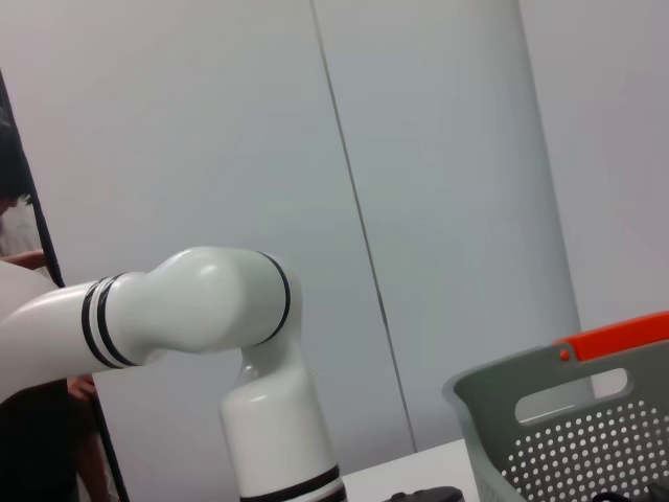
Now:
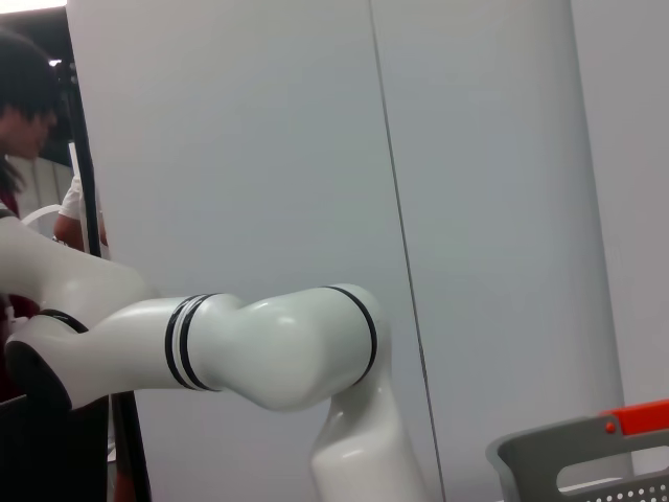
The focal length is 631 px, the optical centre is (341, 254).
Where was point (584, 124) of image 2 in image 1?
[525, 55]
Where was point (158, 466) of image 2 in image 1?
[123, 440]
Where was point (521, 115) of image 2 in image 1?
[461, 50]
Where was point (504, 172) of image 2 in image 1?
[448, 110]
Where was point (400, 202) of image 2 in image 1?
[346, 150]
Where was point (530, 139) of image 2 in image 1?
[472, 75]
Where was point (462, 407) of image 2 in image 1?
[424, 350]
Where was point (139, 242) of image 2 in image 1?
[76, 213]
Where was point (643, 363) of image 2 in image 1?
[596, 290]
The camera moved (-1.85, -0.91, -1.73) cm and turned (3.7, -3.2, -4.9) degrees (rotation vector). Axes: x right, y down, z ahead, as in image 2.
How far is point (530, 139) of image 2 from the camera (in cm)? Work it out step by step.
Match in image 1: (472, 75)
Lens distortion: small
Without the rotation = (472, 75) rotated by (-3.7, 3.2, 4.9) degrees = (520, 129)
Parallax in x = 520 − 530 = -10 px
Pixels from centre = 520 − 341 = 179 px
Depth = (focal length × move right − pixels from centre × move ahead) / parallax = (631 × (-1.85) − 179 × (-1.73)) / (-10) = (-1167.35 − (-309.67)) / (-10) = -857.68 / (-10) = 85.8 cm
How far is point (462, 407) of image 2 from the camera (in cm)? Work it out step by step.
Match in image 1: (424, 350)
Lens distortion: small
Without the rotation = (424, 350) rotated by (-3.7, 3.2, 4.9) degrees = (451, 402)
Parallax in x = 451 − 462 = -11 px
Pixels from centre = 451 − 341 = 110 px
Depth = (focal length × move right − pixels from centre × move ahead) / parallax = (631 × (-1.85) − 110 × (-1.73)) / (-11) = (-1167.35 − (-190.3)) / (-11) = -977.05 / (-11) = 88.8 cm
